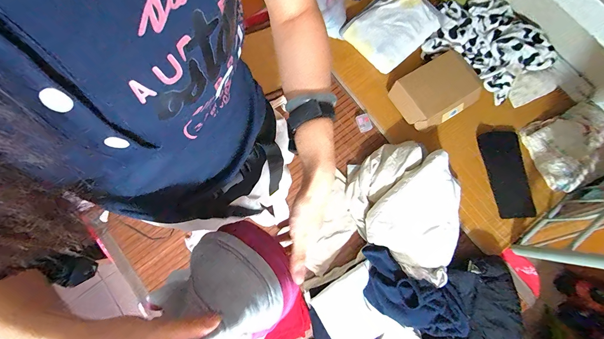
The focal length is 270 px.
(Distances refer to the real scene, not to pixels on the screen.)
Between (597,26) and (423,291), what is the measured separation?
946mm

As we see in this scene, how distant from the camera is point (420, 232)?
3.827ft

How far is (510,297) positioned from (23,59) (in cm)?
150.7

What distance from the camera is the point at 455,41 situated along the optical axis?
1442 millimetres

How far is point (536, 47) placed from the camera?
1299 mm

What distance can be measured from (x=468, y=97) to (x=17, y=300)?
5.272 feet

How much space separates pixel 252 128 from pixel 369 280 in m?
1.000

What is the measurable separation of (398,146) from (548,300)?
1262mm

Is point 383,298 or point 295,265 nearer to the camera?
point 295,265

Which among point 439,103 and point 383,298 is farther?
point 439,103

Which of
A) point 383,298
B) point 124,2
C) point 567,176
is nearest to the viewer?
point 124,2

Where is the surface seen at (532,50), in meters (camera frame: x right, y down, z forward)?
(1.106, -0.573, 1.307)

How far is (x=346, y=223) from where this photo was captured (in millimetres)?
1295

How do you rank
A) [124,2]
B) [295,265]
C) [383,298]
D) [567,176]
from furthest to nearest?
[567,176] > [383,298] > [295,265] > [124,2]

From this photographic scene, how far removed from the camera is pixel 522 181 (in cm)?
130.5

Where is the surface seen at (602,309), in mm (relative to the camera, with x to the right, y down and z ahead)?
(1458, 680, 1324)

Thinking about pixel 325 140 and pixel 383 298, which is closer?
pixel 325 140

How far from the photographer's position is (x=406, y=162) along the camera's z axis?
48.73 inches

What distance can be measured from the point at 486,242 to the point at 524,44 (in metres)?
0.979

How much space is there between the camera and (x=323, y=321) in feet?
3.749

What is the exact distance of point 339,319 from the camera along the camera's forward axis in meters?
1.138

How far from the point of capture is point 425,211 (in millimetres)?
1182

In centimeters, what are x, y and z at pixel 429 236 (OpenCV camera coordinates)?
(54.7, 28.9, 116.5)
